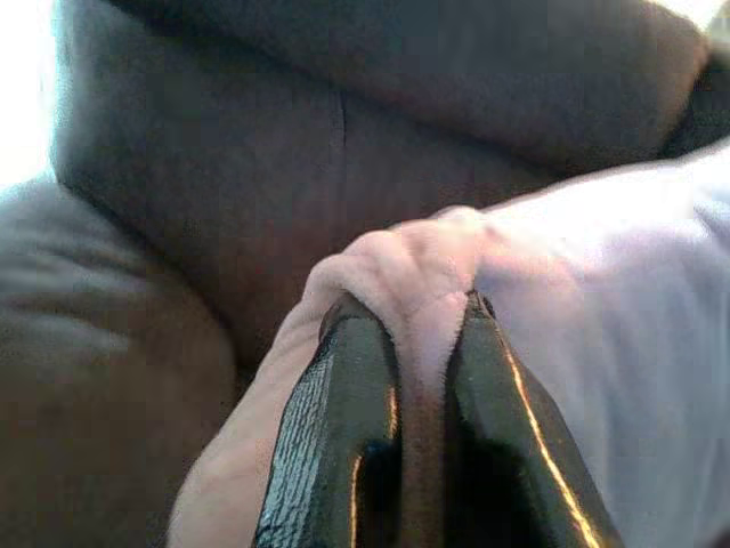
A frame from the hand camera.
From the camera's viewpoint, the farther of the spot at pixel (383, 346) and the spot at pixel (67, 493) is the spot at pixel (67, 493).
The 3D distance between the spot at pixel (130, 96) and the spot at pixel (422, 491) comes to 48.8 centimeters.
When the spot at pixel (70, 347) and the spot at pixel (373, 168) are compared by camera distance, the farther is the spot at pixel (373, 168).
Comparing the spot at pixel (422, 491) and the spot at pixel (472, 32), the smaller distance from the camera belongs to the spot at pixel (422, 491).
In the real scene, the spot at pixel (70, 347) and the spot at pixel (472, 32) are separated by 45.7 centimeters, point to point.
The z-distance from the camera to the spot at pixel (130, 96) is 43.8 centimeters.
